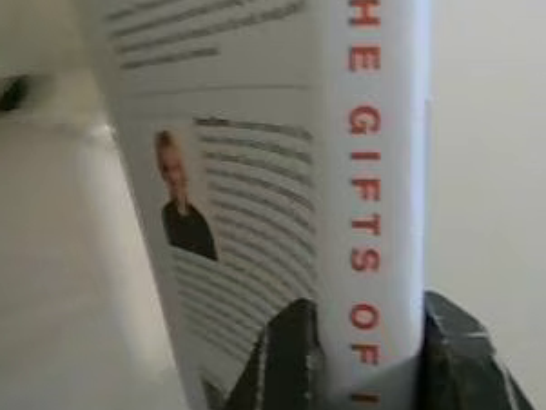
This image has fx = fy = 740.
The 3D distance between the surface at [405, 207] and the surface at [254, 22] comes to 45 mm.
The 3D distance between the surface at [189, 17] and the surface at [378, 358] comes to 72 mm.
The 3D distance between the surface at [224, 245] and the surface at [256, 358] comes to 69 mm.
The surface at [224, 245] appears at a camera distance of 151 mm.
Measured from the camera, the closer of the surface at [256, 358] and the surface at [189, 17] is the surface at [256, 358].
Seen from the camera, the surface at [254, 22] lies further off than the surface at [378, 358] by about 27 mm.
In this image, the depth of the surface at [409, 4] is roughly 75 mm.
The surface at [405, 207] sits 80 mm from the camera.
